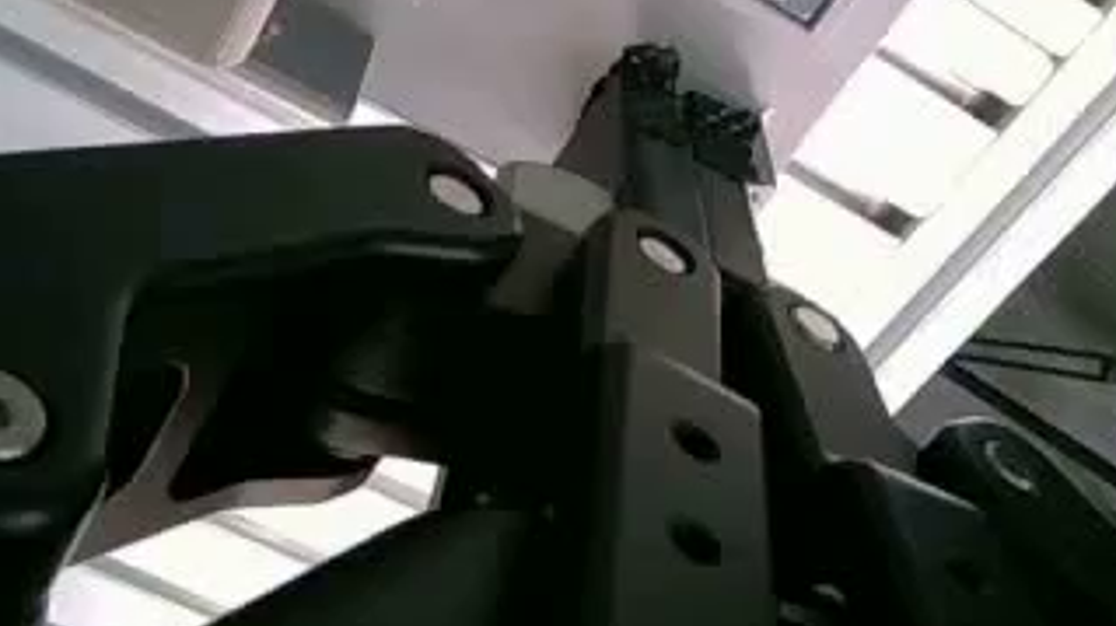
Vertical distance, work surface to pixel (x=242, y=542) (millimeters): 0
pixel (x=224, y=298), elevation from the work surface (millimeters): 248
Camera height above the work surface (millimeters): 327
